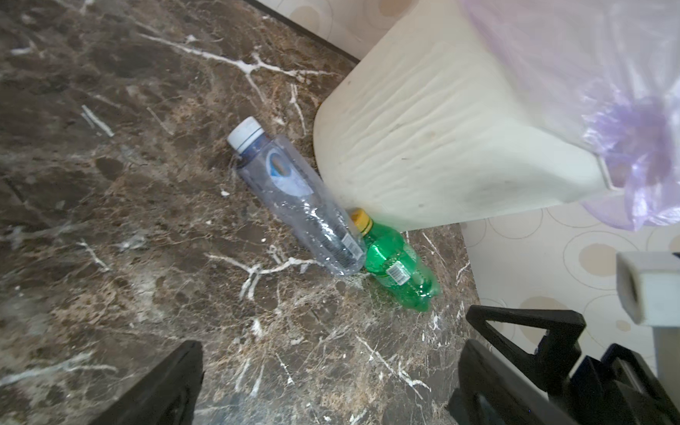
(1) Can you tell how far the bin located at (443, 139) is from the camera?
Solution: 22.2 centimeters
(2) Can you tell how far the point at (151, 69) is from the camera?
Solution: 22.3 centimeters
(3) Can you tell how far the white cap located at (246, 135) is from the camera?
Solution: 23.0 centimeters
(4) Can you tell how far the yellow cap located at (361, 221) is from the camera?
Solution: 30.7 centimeters
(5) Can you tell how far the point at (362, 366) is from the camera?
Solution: 31.2 centimeters
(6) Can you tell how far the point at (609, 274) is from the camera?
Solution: 50.5 centimeters
